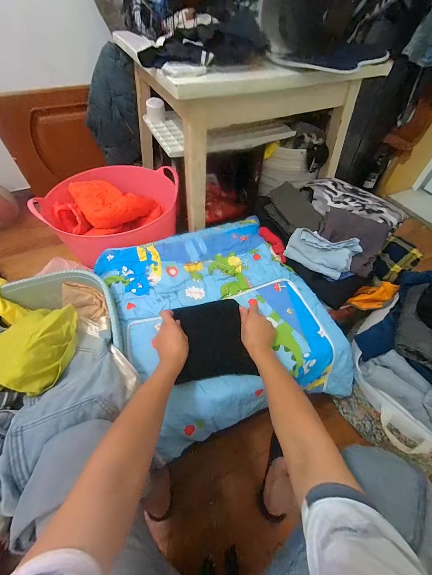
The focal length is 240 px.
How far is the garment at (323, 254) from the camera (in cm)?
67.4
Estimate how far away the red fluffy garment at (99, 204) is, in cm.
89.7
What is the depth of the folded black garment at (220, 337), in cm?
54.9
